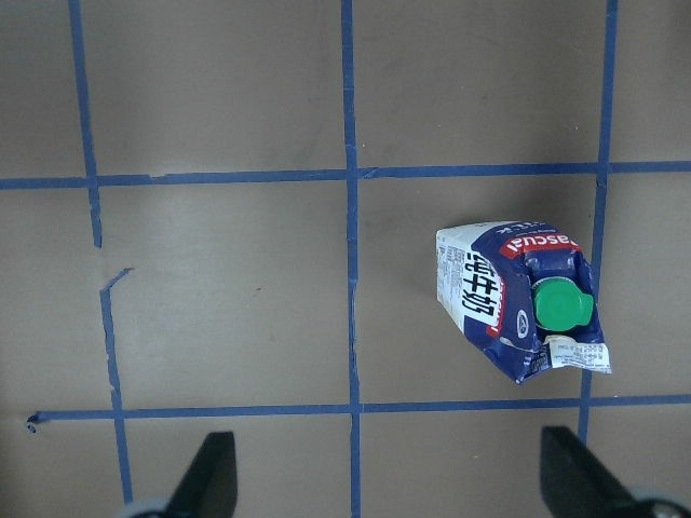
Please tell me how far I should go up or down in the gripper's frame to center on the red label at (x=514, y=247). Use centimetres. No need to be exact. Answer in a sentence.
In the gripper frame, the vertical correction needed to align with the red label at (x=514, y=247) is 5cm up.
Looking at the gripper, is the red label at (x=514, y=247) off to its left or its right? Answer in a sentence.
Horizontally, the red label at (x=514, y=247) is offset from the gripper to the right.
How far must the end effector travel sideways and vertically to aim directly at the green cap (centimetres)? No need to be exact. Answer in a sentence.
For a straight-on approach to the green cap, shift the end effector 12cm to the right and 2cm up.
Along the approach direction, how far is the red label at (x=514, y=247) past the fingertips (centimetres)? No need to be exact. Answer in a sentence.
The remaining forward travel before the fingers are even with the red label at (x=514, y=247) is 17cm.
